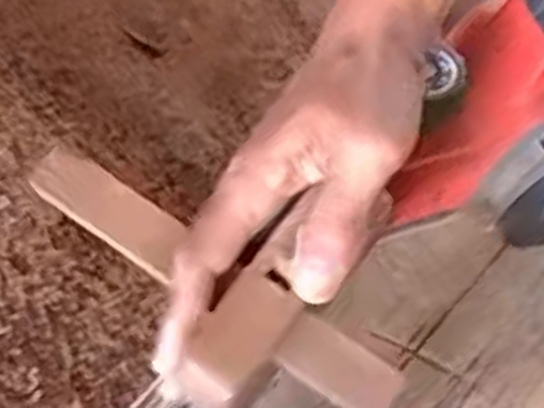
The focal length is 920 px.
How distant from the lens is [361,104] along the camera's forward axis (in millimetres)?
368

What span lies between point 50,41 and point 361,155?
618 millimetres

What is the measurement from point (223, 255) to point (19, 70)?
0.540m

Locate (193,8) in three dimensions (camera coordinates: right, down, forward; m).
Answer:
(-0.087, -0.217, 1.061)

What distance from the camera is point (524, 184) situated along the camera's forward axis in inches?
18.56

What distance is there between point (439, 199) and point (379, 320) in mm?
72

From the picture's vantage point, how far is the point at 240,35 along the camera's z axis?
1.108 m

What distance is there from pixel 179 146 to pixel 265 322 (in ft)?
1.864

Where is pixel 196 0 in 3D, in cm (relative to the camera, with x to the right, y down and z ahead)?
(-8.5, -22.8, 107.6)

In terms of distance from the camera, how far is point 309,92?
0.382 meters

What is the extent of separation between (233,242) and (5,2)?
0.615m

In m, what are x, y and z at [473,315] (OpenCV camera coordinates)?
(0.109, 0.060, 0.490)

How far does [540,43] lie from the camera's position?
444 millimetres

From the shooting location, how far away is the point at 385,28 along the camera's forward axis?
387 mm

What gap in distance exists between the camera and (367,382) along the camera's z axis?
380mm

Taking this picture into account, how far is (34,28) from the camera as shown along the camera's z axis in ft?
2.987

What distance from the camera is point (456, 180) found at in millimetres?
481

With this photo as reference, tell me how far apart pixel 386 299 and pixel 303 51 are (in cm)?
72.6
